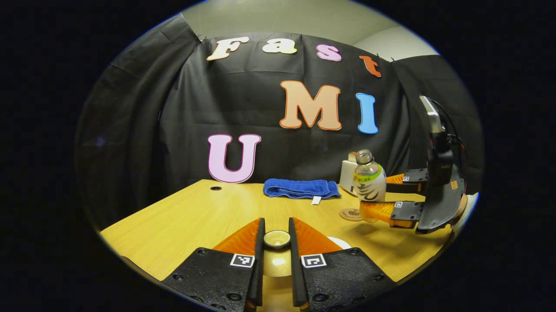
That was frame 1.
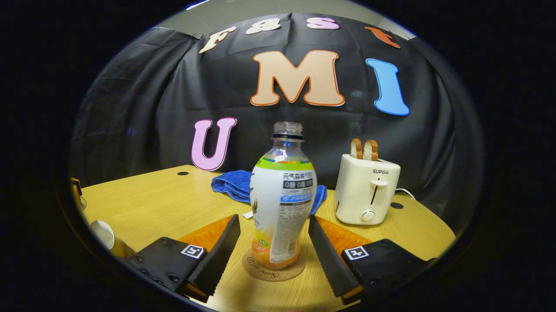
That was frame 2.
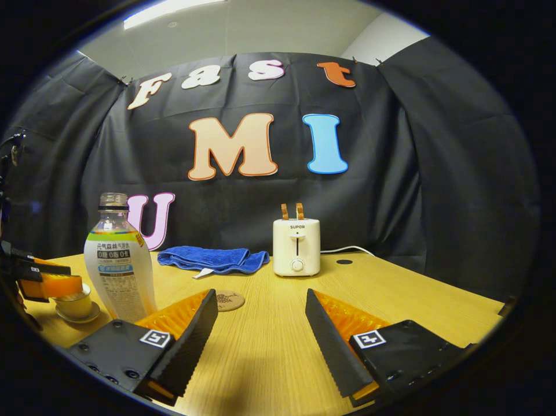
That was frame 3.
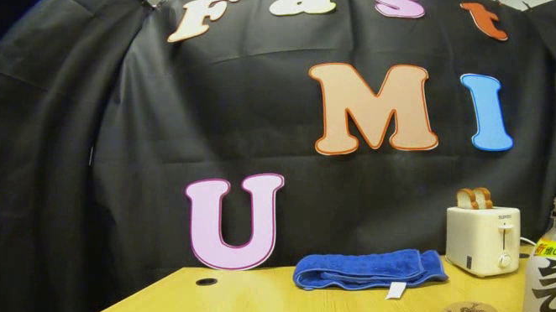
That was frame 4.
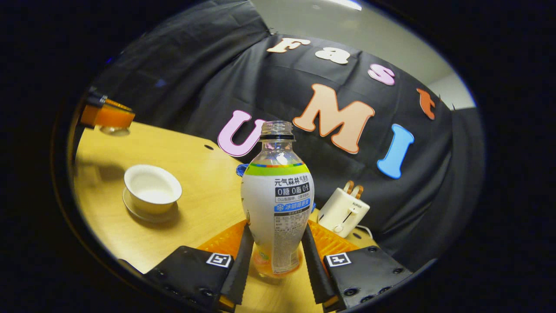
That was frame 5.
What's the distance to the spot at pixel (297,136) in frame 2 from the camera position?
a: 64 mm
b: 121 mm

b: 121 mm

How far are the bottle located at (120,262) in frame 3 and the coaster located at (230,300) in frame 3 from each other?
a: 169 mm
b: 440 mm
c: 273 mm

c: 273 mm

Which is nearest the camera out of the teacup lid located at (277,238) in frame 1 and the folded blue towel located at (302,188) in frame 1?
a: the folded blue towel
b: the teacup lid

b: the teacup lid

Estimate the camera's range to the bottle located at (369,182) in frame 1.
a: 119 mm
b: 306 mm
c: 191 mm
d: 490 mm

c: 191 mm

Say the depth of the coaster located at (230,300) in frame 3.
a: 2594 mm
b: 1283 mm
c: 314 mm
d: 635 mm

c: 314 mm

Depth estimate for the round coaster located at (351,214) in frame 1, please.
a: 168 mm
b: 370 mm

b: 370 mm

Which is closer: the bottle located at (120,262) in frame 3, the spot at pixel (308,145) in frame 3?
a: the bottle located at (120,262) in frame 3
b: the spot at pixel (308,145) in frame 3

a: the bottle located at (120,262) in frame 3

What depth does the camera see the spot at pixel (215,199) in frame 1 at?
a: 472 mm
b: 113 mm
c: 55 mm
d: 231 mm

a: 472 mm

